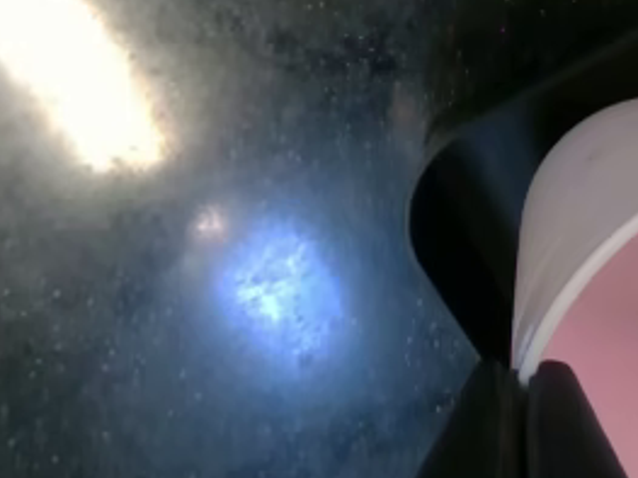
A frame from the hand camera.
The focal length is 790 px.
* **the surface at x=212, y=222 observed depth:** 20.4 centimeters
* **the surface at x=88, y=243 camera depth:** 20.6 centimeters
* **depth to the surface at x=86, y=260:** 20.8 centimeters
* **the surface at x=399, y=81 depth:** 19.1 centimeters
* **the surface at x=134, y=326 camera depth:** 21.4 centimeters
